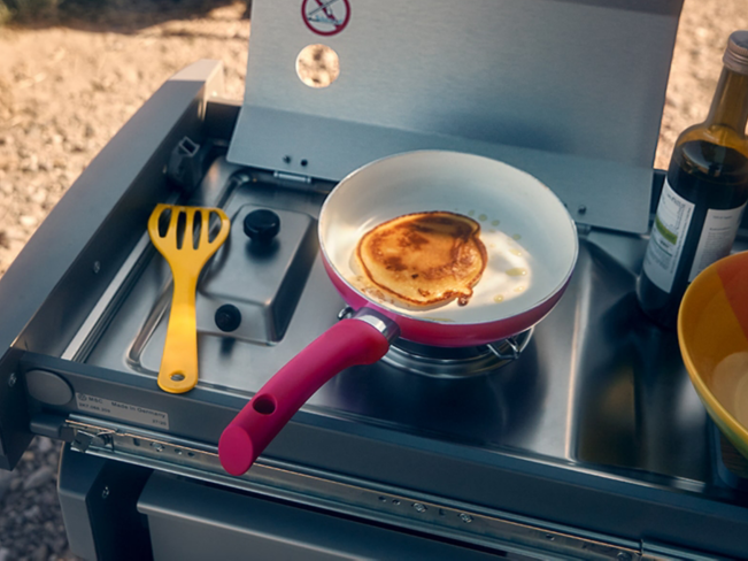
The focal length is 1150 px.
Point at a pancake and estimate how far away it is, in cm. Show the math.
Location: (424, 258)
Endpoints: (356, 258), (486, 258)
Size in the image = 486 - 356 = 130 px
Real size ≈ 11.8 cm
Depth = focal length × real size / size in the image = 1150 × 11.8 / 130 = 104.4 cm
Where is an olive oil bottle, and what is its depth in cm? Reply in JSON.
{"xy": [706, 184], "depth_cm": 97.4}
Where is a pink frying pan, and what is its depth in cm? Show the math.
Location: (484, 320)
Endpoints: (218, 444), (542, 185)
Size in the image = √((542 - 218)² + (444 - 185)²) = 415 px
Real size ≈ 37.7 cm
Depth = focal length × real size / size in the image = 1150 × 37.7 / 415 = 104.5 cm
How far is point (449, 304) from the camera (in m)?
1.01
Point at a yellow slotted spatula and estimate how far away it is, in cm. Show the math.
Location: (185, 284)
Endpoints: (176, 392), (187, 208)
Size in the image = √((187 - 176)² + (392 - 208)²) = 184 px
Real size ≈ 16.8 cm
Depth = focal length × real size / size in the image = 1150 × 16.8 / 184 = 105.0 cm
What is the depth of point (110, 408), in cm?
97.3
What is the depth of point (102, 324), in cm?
104.1
